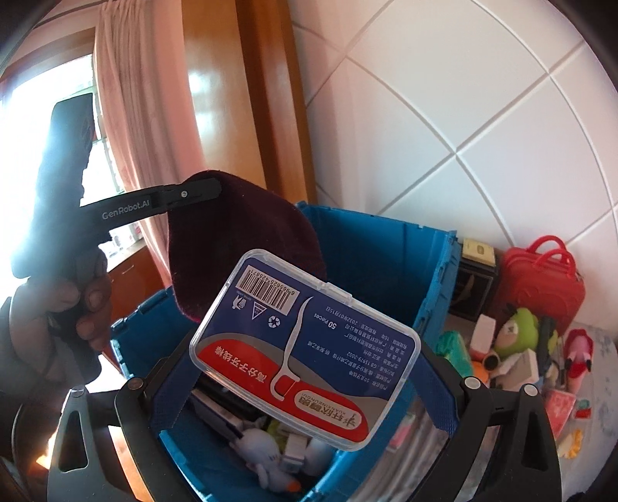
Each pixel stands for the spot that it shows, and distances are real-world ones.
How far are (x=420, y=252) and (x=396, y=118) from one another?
37.8 cm

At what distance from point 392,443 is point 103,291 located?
489mm

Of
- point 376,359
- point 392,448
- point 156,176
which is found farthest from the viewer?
point 156,176

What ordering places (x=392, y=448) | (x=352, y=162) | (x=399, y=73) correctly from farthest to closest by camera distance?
1. (x=352, y=162)
2. (x=399, y=73)
3. (x=392, y=448)

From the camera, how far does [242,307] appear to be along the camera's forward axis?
90 mm

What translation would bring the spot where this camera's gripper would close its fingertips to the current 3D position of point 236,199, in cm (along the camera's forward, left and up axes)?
(7.5, 6.3, 9.5)

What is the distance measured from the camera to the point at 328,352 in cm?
8.4

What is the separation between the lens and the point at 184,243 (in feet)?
0.646

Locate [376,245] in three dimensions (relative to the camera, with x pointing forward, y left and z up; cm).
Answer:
(55.4, -17.3, 4.5)

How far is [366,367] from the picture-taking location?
0.082 metres

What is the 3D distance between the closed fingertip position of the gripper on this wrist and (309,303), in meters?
0.044

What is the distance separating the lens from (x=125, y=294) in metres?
1.170

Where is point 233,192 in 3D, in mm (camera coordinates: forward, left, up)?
(203, 64, 64)

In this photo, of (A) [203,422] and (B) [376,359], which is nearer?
(B) [376,359]

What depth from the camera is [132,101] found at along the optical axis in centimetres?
79.1

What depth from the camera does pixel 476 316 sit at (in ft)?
1.784

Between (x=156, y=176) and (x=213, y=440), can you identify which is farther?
(x=156, y=176)

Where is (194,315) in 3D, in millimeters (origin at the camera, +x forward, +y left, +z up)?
(213, 109, -51)

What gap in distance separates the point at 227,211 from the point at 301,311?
0.489 ft

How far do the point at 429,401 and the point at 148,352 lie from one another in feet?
1.472

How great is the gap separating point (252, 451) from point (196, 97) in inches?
39.96

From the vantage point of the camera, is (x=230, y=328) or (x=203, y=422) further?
(x=203, y=422)

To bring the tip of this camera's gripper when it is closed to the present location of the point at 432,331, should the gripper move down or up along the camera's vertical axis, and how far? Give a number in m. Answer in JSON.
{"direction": "down", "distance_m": 0.047}

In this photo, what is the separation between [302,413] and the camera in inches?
2.96

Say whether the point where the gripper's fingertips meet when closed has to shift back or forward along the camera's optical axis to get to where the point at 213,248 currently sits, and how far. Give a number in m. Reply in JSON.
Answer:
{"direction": "forward", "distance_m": 0.079}

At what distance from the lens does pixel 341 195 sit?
2.535 ft

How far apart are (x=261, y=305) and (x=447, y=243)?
1.337 feet
